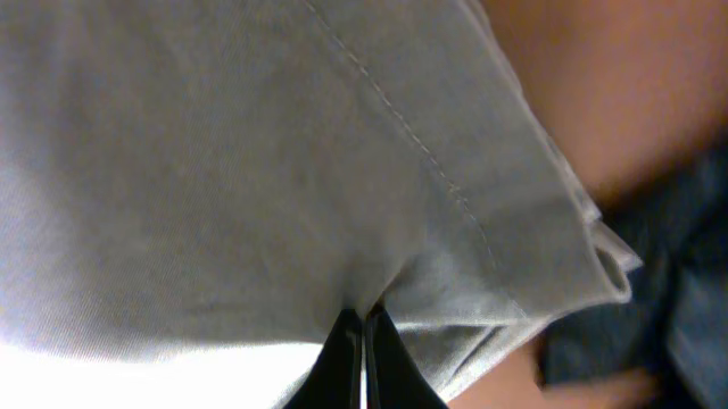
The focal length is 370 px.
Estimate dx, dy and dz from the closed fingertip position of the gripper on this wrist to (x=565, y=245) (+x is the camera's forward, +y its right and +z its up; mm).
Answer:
(5, 56, 23)

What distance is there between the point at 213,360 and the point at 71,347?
0.032m

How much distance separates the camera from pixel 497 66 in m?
0.079

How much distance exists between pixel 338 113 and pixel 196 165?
0.107 feet

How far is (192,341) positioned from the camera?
0.301 ft

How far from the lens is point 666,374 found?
0.138m

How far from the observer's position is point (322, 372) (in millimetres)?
65

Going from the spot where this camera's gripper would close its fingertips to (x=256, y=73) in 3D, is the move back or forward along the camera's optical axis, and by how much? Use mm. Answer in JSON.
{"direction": "back", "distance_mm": 21}

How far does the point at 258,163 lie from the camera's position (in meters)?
0.081

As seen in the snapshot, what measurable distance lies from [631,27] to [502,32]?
34 mm

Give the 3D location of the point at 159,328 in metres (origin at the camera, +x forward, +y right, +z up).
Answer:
(0.089, -0.049, -0.031)

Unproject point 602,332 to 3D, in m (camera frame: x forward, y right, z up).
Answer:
(0.118, 0.078, -0.042)

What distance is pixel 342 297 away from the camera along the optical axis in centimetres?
9.5

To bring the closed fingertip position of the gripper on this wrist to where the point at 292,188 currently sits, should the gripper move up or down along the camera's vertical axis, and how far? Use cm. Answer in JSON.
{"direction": "up", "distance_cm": 3.8}

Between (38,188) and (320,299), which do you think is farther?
(320,299)

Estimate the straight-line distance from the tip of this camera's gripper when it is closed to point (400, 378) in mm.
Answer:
33

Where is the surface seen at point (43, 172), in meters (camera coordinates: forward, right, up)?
(0.070, -0.061, 0.006)

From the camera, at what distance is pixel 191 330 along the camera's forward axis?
0.298ft

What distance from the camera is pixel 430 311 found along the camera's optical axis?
0.101 meters

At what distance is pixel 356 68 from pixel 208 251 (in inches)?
2.10

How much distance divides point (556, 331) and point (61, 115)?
0.139m

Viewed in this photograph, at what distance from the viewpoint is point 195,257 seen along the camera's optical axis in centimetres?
8.6

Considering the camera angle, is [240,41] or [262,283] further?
[262,283]

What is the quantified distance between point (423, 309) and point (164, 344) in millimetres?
67

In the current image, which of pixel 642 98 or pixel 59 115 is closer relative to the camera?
pixel 59 115
